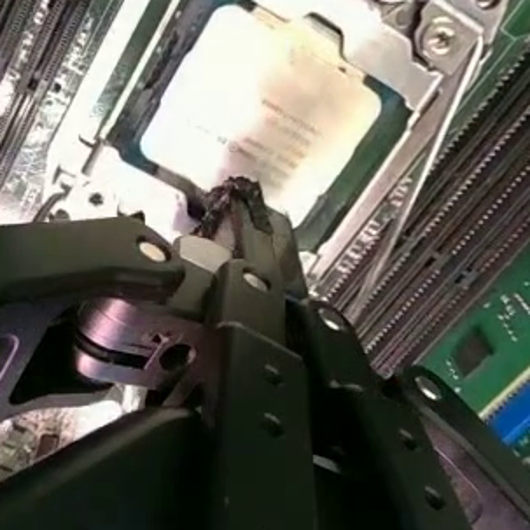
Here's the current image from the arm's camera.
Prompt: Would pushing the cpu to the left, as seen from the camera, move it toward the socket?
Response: No.

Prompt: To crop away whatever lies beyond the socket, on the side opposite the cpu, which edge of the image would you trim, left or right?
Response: Right.

